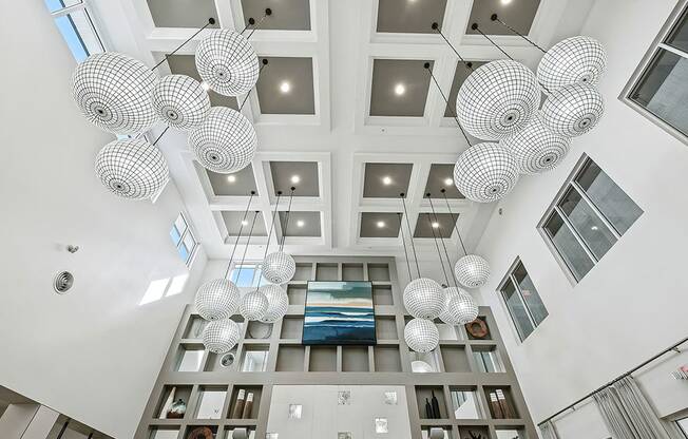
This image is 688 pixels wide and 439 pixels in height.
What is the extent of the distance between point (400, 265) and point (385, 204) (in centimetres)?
202

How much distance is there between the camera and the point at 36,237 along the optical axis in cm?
344

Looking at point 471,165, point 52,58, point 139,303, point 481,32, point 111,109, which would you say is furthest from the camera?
point 139,303

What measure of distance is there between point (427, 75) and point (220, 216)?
491cm

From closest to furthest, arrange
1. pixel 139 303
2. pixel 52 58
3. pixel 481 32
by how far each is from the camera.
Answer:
pixel 52 58
pixel 481 32
pixel 139 303

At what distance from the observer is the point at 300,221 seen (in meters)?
7.12

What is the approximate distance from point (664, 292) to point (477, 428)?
3718 mm

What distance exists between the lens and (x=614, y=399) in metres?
3.68

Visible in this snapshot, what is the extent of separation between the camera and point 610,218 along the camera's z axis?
4023 mm

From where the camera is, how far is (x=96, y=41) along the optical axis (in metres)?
4.16

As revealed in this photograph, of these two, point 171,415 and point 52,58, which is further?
point 171,415

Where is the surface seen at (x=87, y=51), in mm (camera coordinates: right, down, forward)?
(-3249, -2128, 4094)

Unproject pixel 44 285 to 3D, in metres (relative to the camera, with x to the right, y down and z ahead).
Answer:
(-3.27, 0.72, 3.54)

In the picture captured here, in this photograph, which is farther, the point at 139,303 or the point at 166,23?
the point at 139,303

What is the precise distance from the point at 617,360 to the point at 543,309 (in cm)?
156

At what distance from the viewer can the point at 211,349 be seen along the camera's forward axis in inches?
191

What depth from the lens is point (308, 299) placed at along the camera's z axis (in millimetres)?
7055

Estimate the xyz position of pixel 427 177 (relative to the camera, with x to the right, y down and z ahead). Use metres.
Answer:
(1.58, -0.79, 6.10)

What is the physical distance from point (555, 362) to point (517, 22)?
4.84 meters

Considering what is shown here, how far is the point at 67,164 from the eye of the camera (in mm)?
3816

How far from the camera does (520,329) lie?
6012mm

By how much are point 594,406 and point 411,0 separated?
5583mm

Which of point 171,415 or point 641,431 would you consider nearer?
point 641,431
